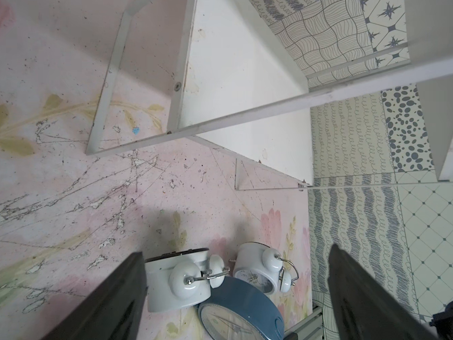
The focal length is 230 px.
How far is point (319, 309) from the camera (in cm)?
71.6
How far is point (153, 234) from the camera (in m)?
0.314
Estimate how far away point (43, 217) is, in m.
0.223
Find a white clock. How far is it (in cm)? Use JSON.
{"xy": [259, 268], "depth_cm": 37.8}
